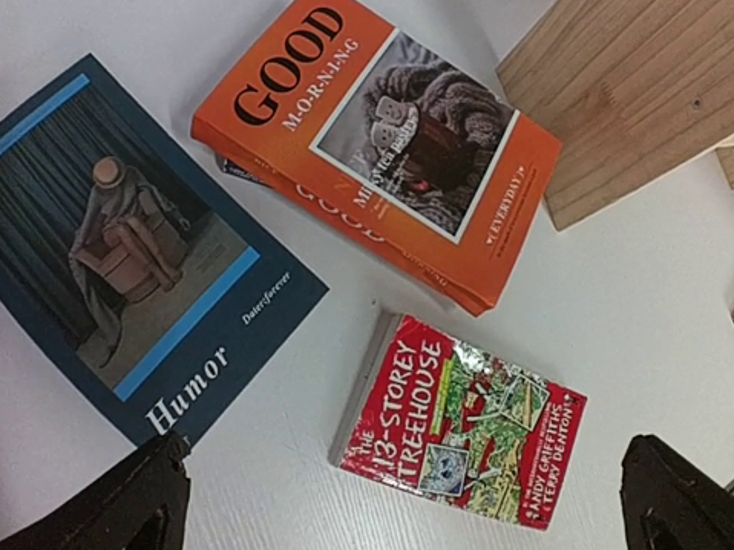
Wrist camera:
can u tell if the red Treehouse book at (448, 423) is left or right of gripper
From the hand's current position, the red Treehouse book at (448, 423) is to the right.
fingertips—the blue Humor book at (144, 282) distance? In cm, please.
Measured at the fingertips, my distance to the blue Humor book at (144, 282) is 28.9 centimeters.
Fingertips to the orange GOOD book at (353, 120): how far? In cm, please.
Distance from the claw tips to the orange GOOD book at (353, 120) is estimated at 33.2 centimeters.
How much more must the gripper move forward for its fingers to be level with the red Treehouse book at (448, 423)? In cm, please.
Along the tool axis, the red Treehouse book at (448, 423) sits beyond the tool tip by 21.4 centimeters.
